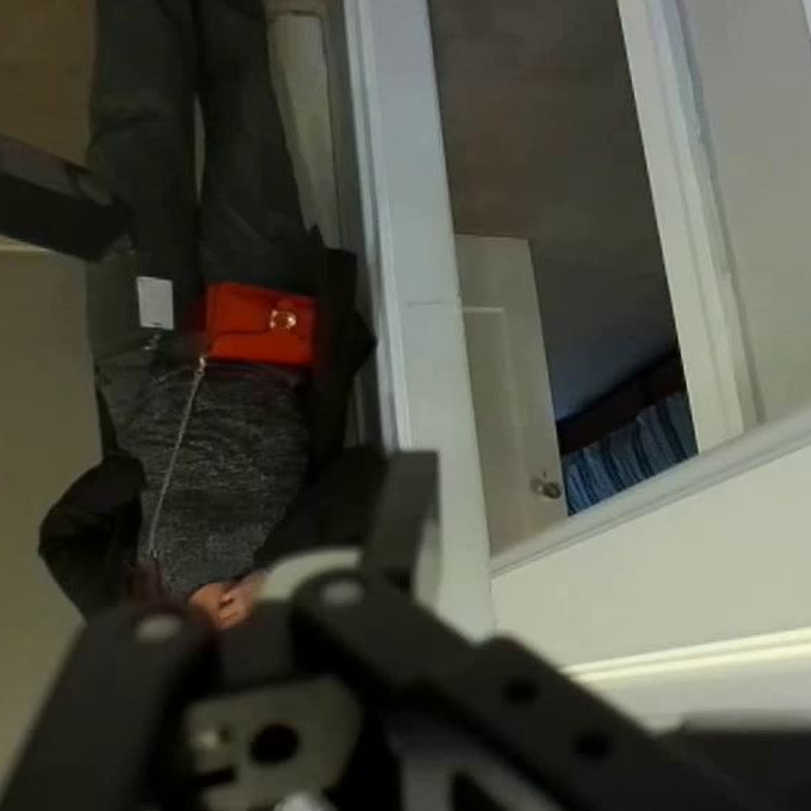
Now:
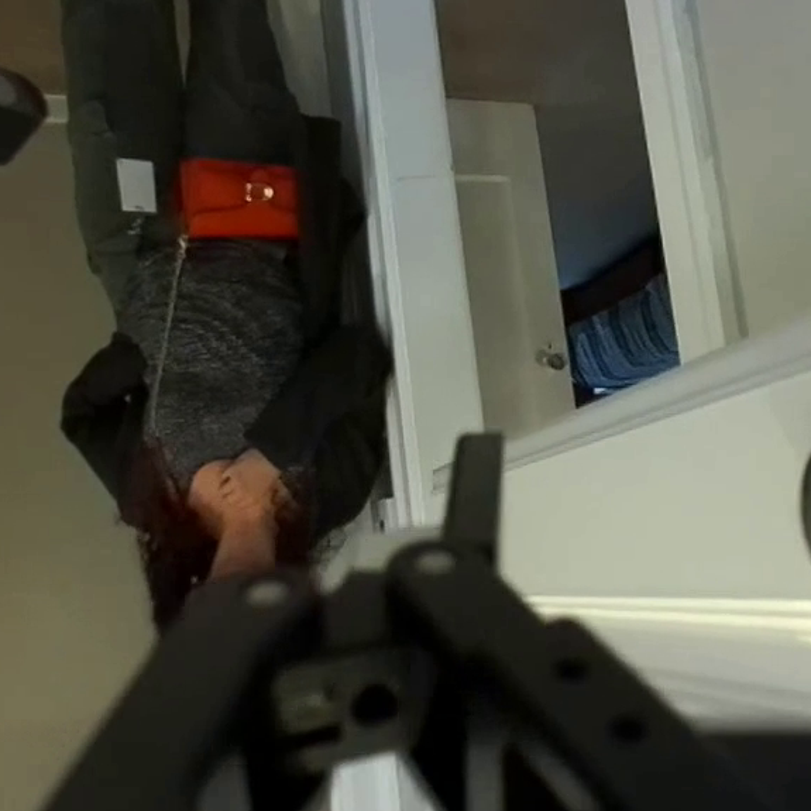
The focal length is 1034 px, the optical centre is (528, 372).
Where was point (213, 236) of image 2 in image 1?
[232, 358]
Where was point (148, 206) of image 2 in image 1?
[166, 323]
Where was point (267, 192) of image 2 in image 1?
[290, 320]
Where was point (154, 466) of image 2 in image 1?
[148, 588]
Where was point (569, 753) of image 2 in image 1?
on the gripper
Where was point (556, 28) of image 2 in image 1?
[553, 168]
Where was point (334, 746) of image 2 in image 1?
on the gripper
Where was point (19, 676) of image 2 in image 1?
out of view
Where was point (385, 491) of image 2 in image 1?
hidden
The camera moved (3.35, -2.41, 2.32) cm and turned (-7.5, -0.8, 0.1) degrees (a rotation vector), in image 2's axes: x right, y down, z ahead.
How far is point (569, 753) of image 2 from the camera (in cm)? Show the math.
Same point in image 1: it moves with the camera, so can't triangulate
Estimated depth ≈ 8.4 cm
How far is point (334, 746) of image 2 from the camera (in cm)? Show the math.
Same point in image 1: it moves with the camera, so can't triangulate
Estimated depth ≈ 11.6 cm
